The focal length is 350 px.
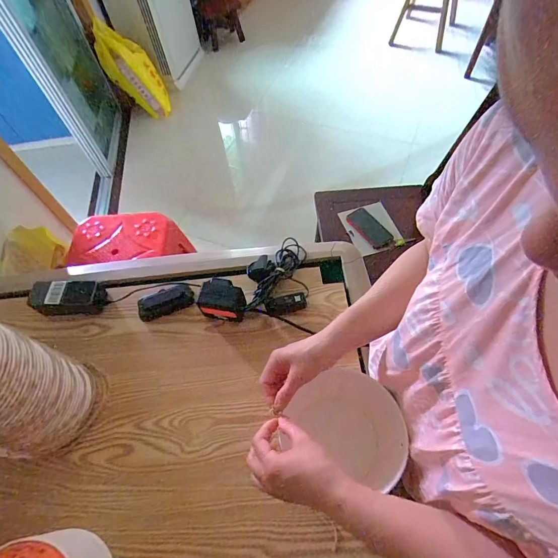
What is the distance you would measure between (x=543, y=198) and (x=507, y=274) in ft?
0.190

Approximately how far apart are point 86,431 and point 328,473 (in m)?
0.442

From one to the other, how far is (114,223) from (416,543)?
1.042 meters

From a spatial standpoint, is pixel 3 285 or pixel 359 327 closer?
pixel 359 327

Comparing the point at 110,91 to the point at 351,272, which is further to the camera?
the point at 110,91

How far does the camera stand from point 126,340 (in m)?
0.677

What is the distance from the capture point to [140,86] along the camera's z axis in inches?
83.68

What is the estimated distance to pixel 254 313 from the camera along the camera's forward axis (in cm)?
68.0

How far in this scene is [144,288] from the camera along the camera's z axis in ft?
2.326

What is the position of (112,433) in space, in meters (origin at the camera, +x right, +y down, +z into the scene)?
(-0.281, 0.260, 0.592)

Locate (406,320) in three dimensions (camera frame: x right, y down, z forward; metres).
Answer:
(0.137, 0.045, 0.378)

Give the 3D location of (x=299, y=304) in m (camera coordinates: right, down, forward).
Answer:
(0.039, 0.049, 0.679)

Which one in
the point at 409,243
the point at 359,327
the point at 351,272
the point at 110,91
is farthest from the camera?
the point at 110,91

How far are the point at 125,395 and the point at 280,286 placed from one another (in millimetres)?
343

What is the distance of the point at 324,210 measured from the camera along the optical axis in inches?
49.76

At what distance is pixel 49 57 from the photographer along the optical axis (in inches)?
71.38

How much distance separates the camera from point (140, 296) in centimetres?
70.1

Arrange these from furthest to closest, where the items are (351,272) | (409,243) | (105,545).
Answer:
(409,243)
(351,272)
(105,545)

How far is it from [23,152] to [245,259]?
2257 mm

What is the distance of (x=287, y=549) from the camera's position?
0.505 m

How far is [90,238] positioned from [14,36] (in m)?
1.416

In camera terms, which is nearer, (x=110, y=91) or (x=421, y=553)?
(x=421, y=553)

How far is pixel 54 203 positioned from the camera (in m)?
1.406
